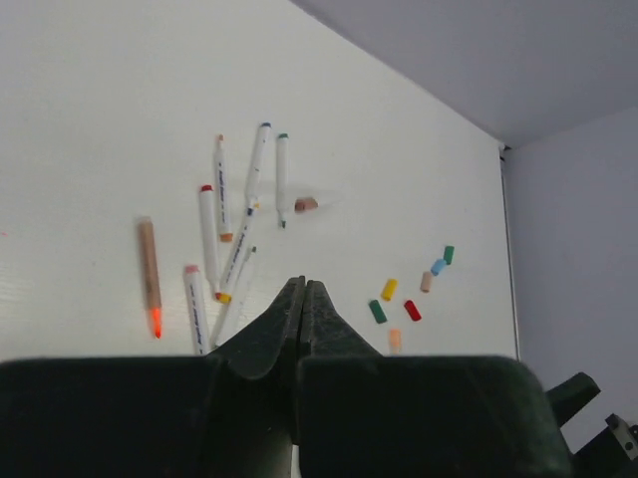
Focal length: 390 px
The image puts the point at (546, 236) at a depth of 30.4 inches.
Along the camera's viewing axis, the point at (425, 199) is 24.1 inches out.
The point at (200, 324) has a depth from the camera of 14.0 inches.
